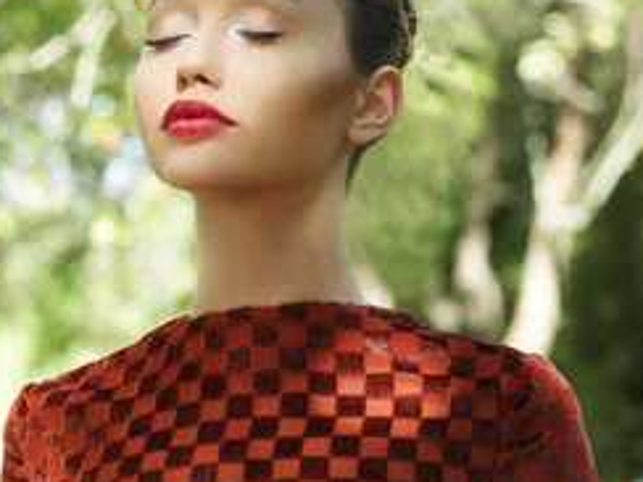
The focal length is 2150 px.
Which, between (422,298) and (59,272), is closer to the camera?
(59,272)

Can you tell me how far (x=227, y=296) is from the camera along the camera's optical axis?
2.07 m

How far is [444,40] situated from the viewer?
991 centimetres

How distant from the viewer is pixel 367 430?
1.93m

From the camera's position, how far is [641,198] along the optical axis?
21.8 meters

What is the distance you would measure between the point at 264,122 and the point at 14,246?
8962 mm

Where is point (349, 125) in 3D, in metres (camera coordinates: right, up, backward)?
(0.03, 0.11, -2.07)

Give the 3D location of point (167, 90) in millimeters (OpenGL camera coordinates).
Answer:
(-145, 141, -2019)

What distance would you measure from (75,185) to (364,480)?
8.43m

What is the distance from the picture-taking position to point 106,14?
7.85 meters

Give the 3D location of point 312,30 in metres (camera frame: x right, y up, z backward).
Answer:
(-0.01, 0.20, -2.03)

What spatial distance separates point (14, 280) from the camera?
13.5m

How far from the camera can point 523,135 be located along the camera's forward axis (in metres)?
18.6

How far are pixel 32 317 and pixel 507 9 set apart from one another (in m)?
4.27

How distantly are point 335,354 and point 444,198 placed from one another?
1490 centimetres

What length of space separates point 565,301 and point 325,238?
68.2 feet

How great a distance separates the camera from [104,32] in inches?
317

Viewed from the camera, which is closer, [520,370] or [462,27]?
[520,370]

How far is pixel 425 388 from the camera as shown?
1.96m

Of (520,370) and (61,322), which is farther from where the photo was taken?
(61,322)

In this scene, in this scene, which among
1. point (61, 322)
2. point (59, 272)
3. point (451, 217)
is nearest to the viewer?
point (59, 272)

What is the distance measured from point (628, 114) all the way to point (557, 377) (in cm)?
1495

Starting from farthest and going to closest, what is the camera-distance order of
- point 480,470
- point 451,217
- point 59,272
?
point 451,217 > point 59,272 > point 480,470
